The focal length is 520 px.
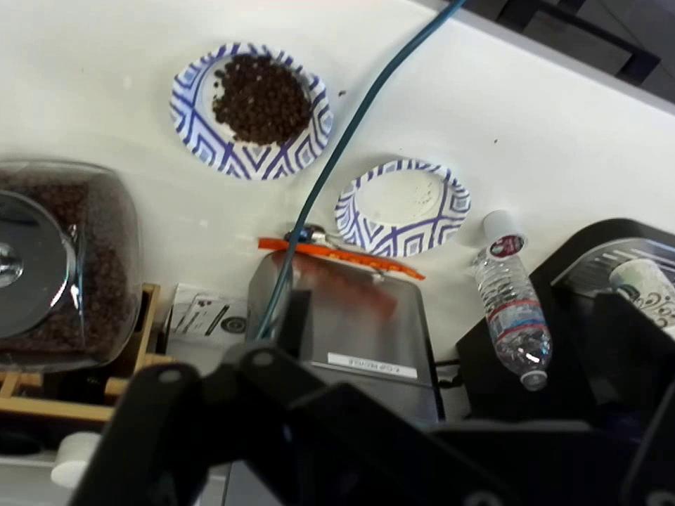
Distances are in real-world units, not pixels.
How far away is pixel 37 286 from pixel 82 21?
240 millimetres

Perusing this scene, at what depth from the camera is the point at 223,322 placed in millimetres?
756

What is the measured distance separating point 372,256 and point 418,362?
0.148 metres

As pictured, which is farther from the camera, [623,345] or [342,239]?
[342,239]

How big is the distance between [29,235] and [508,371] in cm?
58.3

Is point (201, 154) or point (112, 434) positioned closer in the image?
point (112, 434)

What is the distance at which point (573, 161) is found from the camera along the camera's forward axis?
1.871 feet

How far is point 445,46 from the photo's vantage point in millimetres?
467

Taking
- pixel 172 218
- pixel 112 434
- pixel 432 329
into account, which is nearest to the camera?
pixel 112 434

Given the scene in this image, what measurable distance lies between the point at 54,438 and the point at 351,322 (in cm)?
37.6

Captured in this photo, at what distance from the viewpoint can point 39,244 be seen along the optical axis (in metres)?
0.482

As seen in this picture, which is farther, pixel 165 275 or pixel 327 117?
pixel 165 275

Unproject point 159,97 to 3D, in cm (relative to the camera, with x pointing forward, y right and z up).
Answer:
(49.4, -16.8, 14.7)

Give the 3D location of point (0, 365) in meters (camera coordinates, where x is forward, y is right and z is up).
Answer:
(0.533, -0.341, -0.114)

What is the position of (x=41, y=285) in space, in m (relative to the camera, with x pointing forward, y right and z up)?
(0.489, -0.275, -0.031)

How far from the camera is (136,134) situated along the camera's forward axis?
52.4 centimetres

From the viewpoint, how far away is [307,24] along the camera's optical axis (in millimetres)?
445

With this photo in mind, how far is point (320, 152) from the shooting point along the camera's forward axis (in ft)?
1.735

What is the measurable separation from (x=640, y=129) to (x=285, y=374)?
1.866 ft

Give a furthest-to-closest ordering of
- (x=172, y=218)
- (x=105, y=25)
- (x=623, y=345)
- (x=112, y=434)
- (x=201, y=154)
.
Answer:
1. (x=172, y=218)
2. (x=201, y=154)
3. (x=105, y=25)
4. (x=623, y=345)
5. (x=112, y=434)

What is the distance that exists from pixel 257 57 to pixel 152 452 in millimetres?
428

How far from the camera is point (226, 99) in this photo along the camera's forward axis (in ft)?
1.606

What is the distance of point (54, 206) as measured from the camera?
49.1 centimetres
